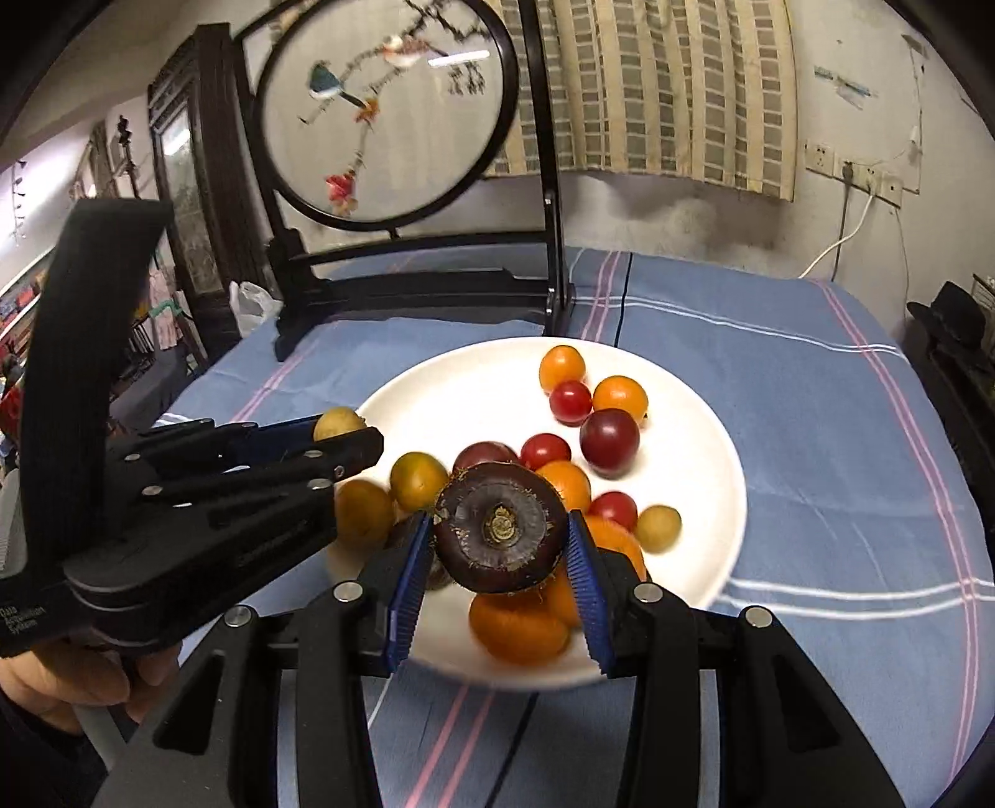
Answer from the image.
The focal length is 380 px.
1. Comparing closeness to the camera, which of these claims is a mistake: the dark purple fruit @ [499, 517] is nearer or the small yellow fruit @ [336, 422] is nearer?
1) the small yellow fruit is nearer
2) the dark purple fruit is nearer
1) the small yellow fruit is nearer
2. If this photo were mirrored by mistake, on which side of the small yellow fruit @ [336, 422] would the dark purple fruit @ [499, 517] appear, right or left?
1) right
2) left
2) left
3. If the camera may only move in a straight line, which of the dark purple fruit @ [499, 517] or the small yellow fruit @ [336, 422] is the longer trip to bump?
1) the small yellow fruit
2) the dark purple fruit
1) the small yellow fruit
